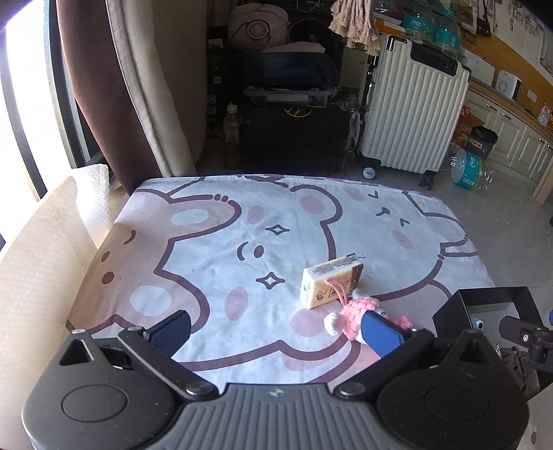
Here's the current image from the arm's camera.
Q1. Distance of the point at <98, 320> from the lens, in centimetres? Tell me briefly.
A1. The depth of the point at <98, 320> is 29.2 centimetres.

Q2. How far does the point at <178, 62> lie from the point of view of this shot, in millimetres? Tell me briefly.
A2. Measured from the camera, the point at <178, 62> is 420 millimetres away.

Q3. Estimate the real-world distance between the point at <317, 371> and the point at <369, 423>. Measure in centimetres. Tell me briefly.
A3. distance from the point at <317, 371> to the point at <369, 423> is roughly 24.2 centimetres

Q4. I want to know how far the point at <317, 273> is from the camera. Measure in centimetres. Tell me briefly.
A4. The distance between the lens and the point at <317, 273> is 29.6 centimetres.

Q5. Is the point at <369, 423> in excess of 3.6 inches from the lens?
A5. No.

